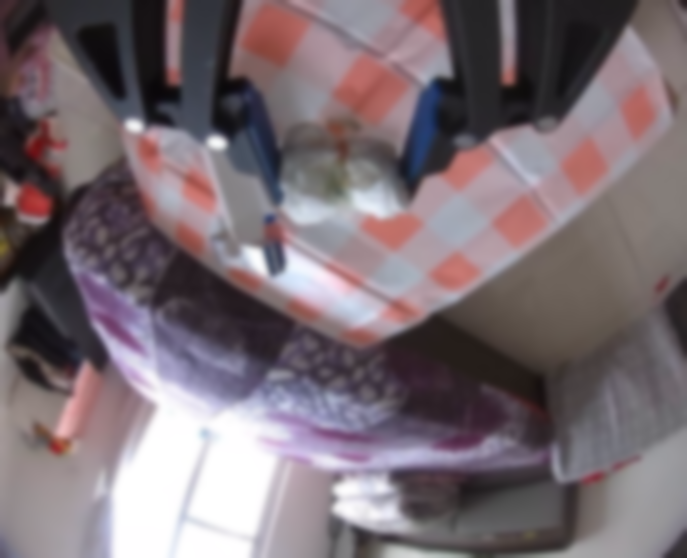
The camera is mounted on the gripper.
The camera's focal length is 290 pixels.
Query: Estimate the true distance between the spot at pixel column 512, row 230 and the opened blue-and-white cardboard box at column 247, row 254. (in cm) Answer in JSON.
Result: {"value_cm": 34.3}
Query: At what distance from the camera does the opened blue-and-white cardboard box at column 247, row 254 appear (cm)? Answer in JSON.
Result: {"value_cm": 37.7}
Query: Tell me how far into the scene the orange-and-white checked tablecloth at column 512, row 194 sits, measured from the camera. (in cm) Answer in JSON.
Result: {"value_cm": 26.9}
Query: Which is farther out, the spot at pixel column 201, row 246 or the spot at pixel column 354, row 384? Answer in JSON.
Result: {"value": "spot at pixel column 354, row 384"}
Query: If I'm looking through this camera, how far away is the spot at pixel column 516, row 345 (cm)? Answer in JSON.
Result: {"value_cm": 88.2}
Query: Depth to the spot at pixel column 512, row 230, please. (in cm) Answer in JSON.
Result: {"value_cm": 30.0}
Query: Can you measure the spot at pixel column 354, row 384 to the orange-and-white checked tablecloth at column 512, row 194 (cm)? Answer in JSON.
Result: {"value_cm": 44.4}
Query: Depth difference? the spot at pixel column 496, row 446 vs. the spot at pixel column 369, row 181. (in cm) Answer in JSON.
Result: {"value_cm": 64.0}
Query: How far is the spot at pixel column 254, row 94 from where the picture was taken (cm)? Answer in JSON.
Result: {"value_cm": 6.4}
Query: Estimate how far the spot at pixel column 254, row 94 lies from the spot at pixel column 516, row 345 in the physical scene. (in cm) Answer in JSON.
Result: {"value_cm": 108.1}
